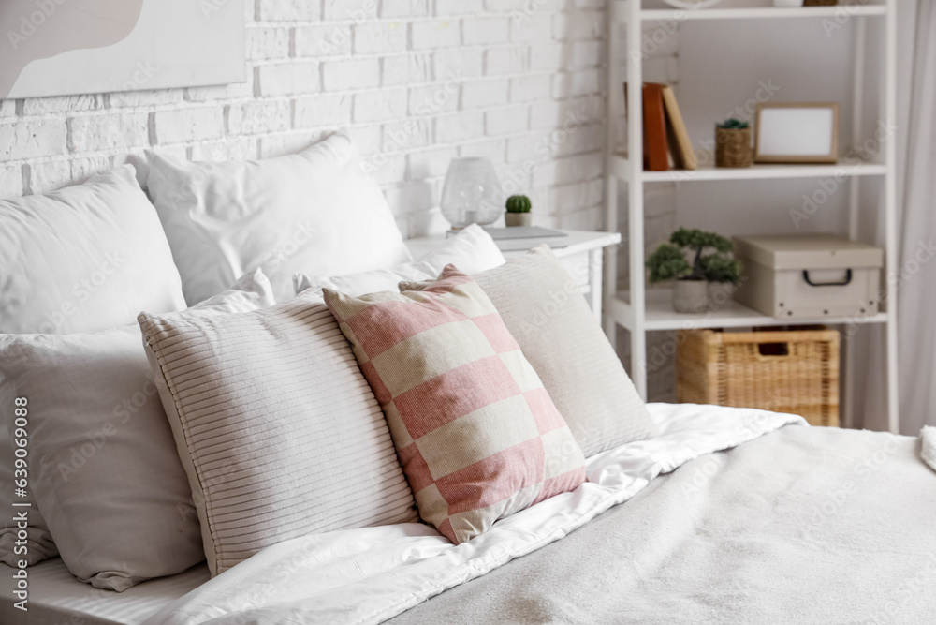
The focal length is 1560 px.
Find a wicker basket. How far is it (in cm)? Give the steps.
Pixel: (762, 371)
Endpoints: (676, 362), (837, 379)
Size in pixels = √((837 − 676)² + (379 − 362)²) = 162 px
Physical size ≈ 42.3 cm
Depth = focal length × physical size / size in pixels = 1560 × 42.3 / 162 = 407.3 cm
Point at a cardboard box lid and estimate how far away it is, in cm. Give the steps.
Pixel: (808, 251)
Endpoints: (735, 247), (883, 257)
Size in pixels = √((883 − 735)² + (257 − 247)²) = 148 px
Physical size ≈ 38.2 cm
Depth = focal length × physical size / size in pixels = 1560 × 38.2 / 148 = 402.6 cm
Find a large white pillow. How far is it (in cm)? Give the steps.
Pixel: (274, 218)
Endpoints: (160, 218), (392, 218)
Size in pixels = 392 − 160 = 232 px
Physical size ≈ 45.4 cm
Depth = focal length × physical size / size in pixels = 1560 × 45.4 / 232 = 305.3 cm
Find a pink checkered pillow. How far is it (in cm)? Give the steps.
Pixel: (460, 404)
Endpoints: (388, 293), (525, 507)
Size in pixels = √((525 − 388)² + (507 − 293)²) = 254 px
Physical size ≈ 42.6 cm
Depth = focal length × physical size / size in pixels = 1560 × 42.6 / 254 = 261.6 cm
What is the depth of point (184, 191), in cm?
297.4
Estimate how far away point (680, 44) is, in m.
4.453
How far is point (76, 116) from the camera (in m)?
2.894
